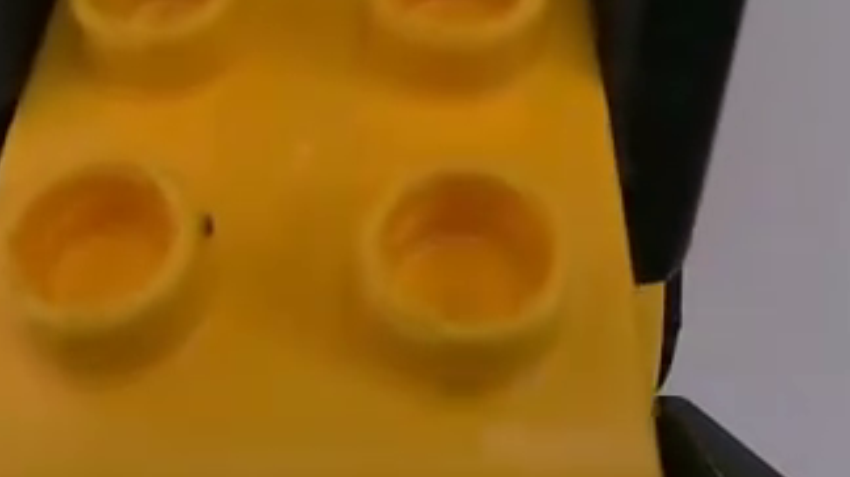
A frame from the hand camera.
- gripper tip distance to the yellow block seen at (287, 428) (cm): 4.8
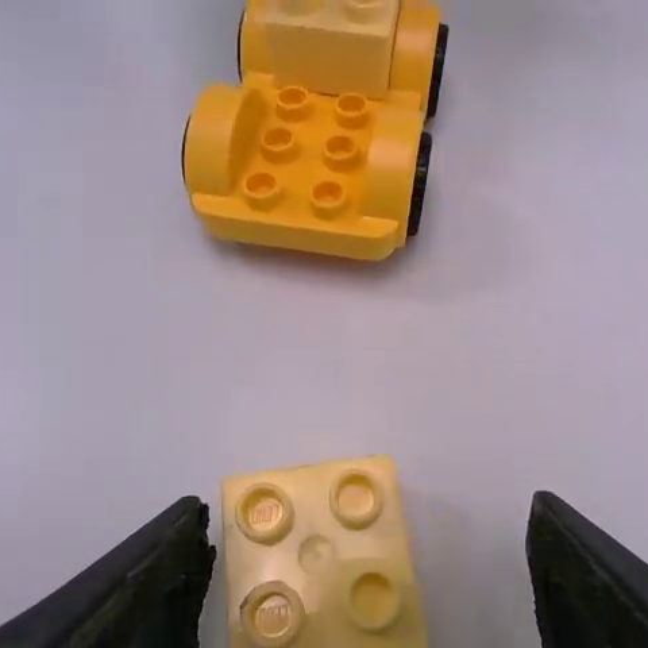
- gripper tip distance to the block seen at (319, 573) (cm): 1.2
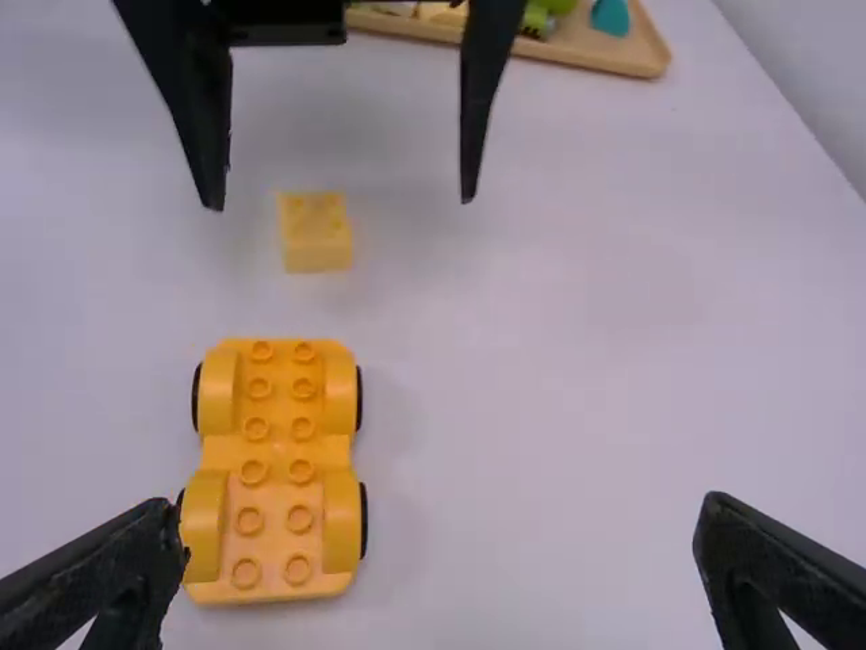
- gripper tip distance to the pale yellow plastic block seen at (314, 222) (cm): 19.5
